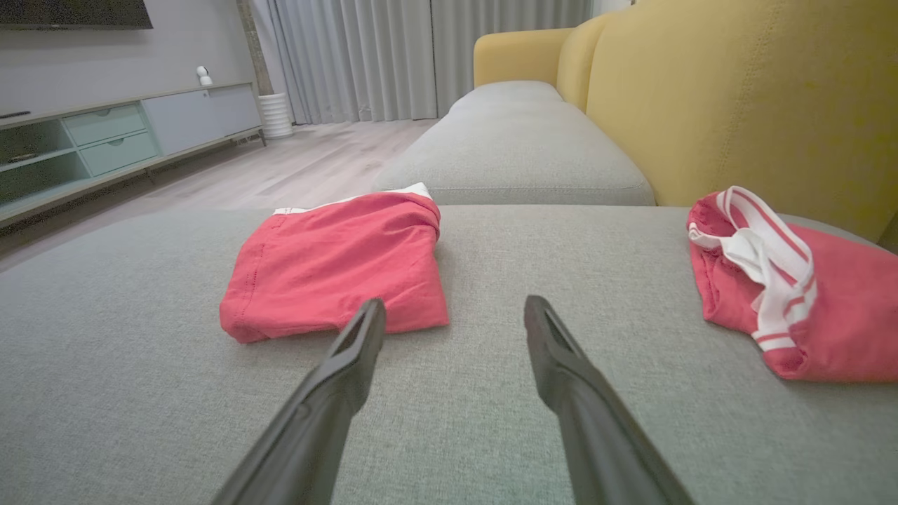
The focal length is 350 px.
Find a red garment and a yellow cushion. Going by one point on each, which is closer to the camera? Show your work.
Red garment: at (341, 253), depth ~ 25.3 cm
Yellow cushion: at (575, 60), depth ~ 163.3 cm
Depths: 25.3 < 163.3
Closer to the camera: red garment
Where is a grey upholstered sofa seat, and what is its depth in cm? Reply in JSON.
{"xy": [515, 149], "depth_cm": 73.1}
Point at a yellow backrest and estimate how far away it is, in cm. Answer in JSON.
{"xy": [744, 88], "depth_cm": 45.2}
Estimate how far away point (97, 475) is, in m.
0.177
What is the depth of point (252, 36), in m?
3.014
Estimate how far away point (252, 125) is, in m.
2.839
